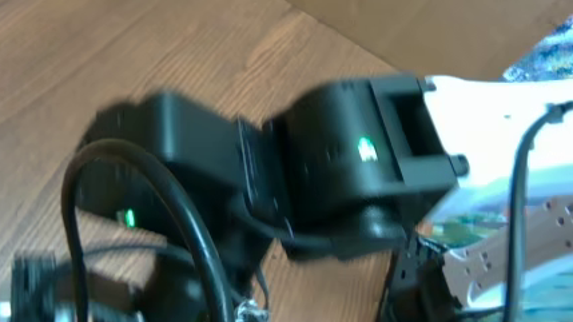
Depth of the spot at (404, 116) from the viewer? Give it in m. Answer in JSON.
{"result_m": 0.228}
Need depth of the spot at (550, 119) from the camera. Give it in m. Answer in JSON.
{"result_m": 0.233}
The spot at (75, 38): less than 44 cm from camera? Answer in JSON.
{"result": false}
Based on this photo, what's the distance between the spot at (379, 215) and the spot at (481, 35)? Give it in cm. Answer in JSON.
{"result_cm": 82.8}
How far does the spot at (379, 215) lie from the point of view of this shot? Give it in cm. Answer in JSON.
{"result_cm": 20.0}
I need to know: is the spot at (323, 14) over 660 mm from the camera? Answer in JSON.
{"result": true}
